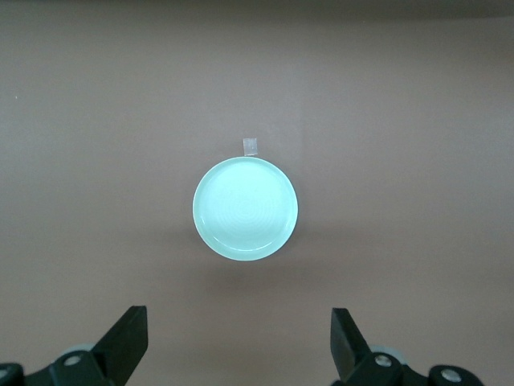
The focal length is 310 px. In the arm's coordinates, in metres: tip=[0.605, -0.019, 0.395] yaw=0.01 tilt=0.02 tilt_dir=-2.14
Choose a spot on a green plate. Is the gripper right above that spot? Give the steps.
Green plate: pixel (245, 204)
Spot straight below the gripper: (256, 207)
Gap right in the picture ≈ -0.021 m
Gap up in the picture ≈ 0.005 m
Picture right, in the arm's axes = (cos(yaw), sin(yaw)) = (cos(0.01), sin(0.01)) = (1.000, 0.010)
Picture up, in the arm's axes = (-sin(yaw), cos(yaw)) = (-0.010, 1.000)
Move = gap right · picture right + gap up · picture up = -0.021 · (1.000, 0.010) + 0.005 · (-0.010, 1.000) = (-0.021, 0.005) m
Goal = tip + move = (0.605, -0.019) + (-0.021, 0.005) = (0.584, -0.014) m
Length of the move = √((-0.021)² + 0.005²) = 0.022 m
Lined up (within 0.02 m)? 0.022 ≥ 0.02, so no
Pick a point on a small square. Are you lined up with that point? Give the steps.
Small square: pixel (249, 142)
Spot straight below the gripper: (256, 207)
Gap right in the picture ≈ -0.012 m
Gap up in the picture ≈ 0.116 m
Picture right, in the arm's axes = (cos(yaw), sin(yaw)) = (cos(0.01), sin(0.01)) = (1.000, 0.010)
Picture up, in the arm's axes = (-sin(yaw), cos(yaw)) = (-0.010, 1.000)
Move = gap right · picture right + gap up · picture up = -0.012 · (1.000, 0.010) + 0.116 · (-0.010, 1.000) = (-0.013, 0.116) m
Goal = tip + move = (0.605, -0.019) + (-0.013, 0.116) = (0.592, 0.097) m
Length of the move = √((-0.013)² + 0.116²) = 0.117 m
Lined up (within 0.02 m)? 0.117 ≥ 0.02, so no
